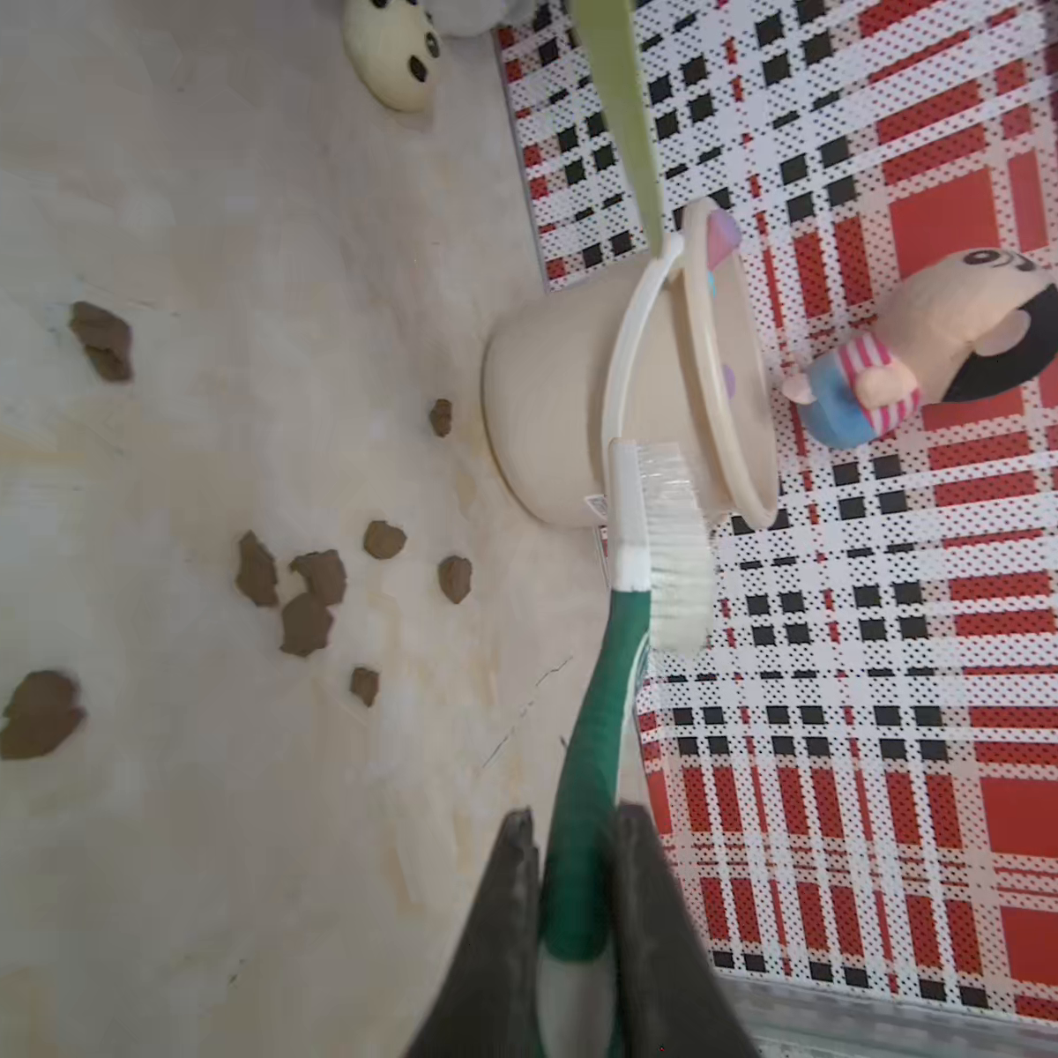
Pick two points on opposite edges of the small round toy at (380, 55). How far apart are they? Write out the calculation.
True size ≈ 5.6 cm
Edge pixels: (348, 55), (440, 55)
Apparent size = 440 - 348 = 92 px
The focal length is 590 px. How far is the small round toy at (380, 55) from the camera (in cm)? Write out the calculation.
Distance from the camera = focal length · true size / apparent size = 590 · 5.6 / 92 = 35.9 cm
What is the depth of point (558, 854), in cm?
8.6
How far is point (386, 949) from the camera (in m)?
0.30
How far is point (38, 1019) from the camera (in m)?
0.18
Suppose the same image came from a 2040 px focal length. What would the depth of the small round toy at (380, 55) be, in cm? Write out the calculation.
Distance from the camera = focal length · true size / apparent size = 2040 · 5.6 / 92 = 124.2 cm
